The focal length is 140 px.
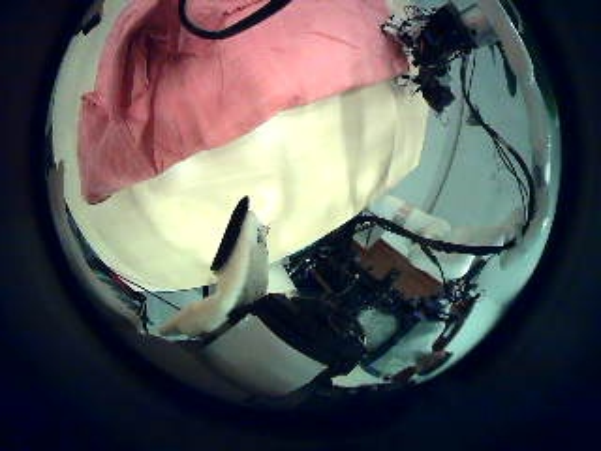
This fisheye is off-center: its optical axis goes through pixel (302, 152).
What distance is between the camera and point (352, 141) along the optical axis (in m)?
0.28

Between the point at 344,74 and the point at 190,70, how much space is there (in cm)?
20.5

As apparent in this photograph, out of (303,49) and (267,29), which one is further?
(303,49)

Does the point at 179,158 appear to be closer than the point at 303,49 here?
Yes

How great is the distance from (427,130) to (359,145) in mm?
980

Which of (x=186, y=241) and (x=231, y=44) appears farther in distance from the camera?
(x=186, y=241)

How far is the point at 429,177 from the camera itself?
0.90 meters

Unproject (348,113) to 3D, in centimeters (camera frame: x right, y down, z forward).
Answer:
(8.5, -7.2, 25.3)

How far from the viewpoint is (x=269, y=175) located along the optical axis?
209mm

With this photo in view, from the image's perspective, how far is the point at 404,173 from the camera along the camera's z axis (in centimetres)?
53.0

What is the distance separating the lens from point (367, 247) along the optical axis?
47.01 inches

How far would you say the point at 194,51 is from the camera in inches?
3.86

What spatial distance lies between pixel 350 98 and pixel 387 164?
27.5cm

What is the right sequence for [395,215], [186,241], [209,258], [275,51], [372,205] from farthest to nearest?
[372,205] → [395,215] → [209,258] → [186,241] → [275,51]

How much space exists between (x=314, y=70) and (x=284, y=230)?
28.6 cm

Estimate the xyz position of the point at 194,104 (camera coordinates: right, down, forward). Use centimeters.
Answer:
(-10.7, -4.7, 11.4)

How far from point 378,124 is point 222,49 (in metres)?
0.34

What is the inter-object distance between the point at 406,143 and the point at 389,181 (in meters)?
0.15

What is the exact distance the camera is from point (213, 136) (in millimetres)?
121

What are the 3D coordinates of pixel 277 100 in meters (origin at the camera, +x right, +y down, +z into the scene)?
(-0.028, -0.057, 0.150)

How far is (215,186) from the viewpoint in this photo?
0.17 metres

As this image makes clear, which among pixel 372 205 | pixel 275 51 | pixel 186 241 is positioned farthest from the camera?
pixel 372 205

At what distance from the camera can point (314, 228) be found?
1.020 ft
